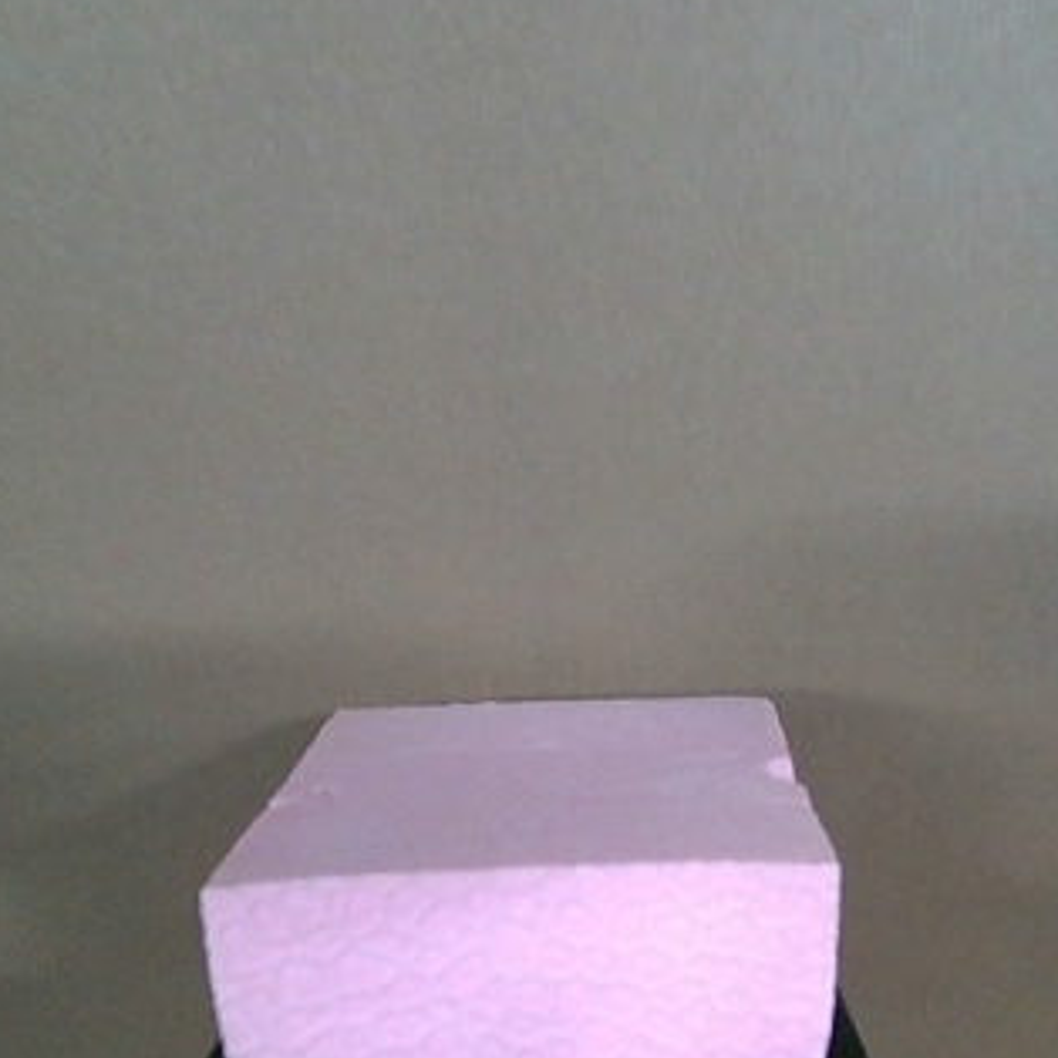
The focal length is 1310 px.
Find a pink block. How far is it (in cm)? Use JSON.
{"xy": [520, 945], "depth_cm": 11.5}
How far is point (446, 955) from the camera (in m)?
0.12
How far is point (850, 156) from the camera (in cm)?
18.5
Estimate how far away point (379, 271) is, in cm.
18.6
